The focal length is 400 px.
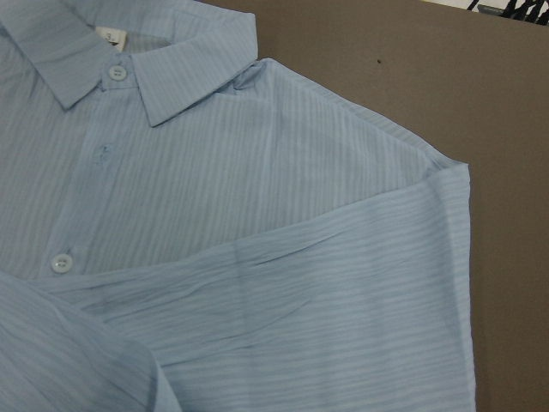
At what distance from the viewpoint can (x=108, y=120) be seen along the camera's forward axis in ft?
0.967

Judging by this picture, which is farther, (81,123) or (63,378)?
(81,123)

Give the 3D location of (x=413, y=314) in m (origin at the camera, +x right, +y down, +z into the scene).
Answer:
(0.094, 0.075, 0.271)

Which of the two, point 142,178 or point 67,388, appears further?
point 142,178

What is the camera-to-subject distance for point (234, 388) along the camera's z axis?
0.241 meters

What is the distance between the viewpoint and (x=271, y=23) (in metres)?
0.343

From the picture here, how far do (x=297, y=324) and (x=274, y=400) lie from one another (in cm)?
4.7

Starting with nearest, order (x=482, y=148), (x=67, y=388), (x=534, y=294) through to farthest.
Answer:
(x=67, y=388)
(x=534, y=294)
(x=482, y=148)

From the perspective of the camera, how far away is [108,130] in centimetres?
29.2

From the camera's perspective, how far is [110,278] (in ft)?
0.846

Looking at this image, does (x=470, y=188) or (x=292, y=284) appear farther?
(x=470, y=188)

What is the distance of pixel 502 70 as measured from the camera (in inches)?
13.92

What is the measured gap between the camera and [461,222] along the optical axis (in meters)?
0.283

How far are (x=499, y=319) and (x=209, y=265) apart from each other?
206 millimetres

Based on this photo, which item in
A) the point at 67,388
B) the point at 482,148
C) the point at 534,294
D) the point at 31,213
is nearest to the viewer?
the point at 67,388

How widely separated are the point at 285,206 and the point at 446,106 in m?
0.167

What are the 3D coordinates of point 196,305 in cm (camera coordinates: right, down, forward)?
(-5.2, 6.5, 25.8)

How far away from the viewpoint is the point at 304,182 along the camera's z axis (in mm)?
296

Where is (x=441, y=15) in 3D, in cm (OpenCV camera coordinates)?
(15.4, -17.6, 36.7)

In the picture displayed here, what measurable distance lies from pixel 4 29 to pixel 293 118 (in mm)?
242

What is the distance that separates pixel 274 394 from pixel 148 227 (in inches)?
5.33

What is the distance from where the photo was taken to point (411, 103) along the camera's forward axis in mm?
331
